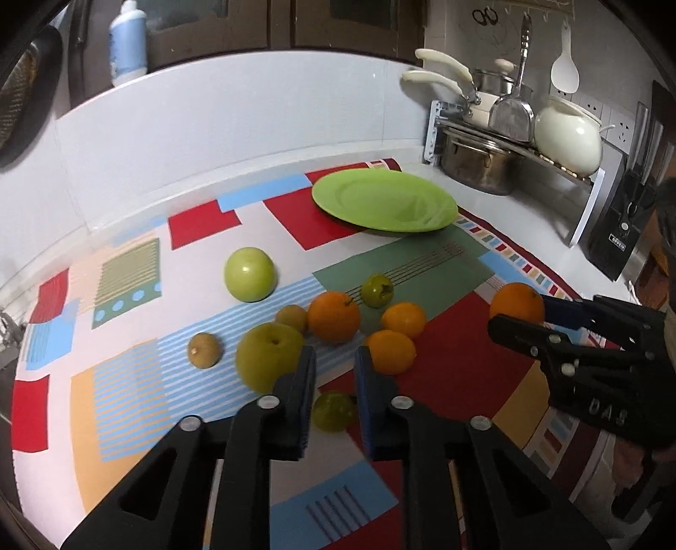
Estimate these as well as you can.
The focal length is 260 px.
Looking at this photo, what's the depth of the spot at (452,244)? 307mm
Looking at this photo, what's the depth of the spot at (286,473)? 130mm
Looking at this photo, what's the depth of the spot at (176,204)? 335mm
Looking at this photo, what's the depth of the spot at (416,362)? 191mm
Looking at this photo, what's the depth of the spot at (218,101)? 284mm
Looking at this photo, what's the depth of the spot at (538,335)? 102mm
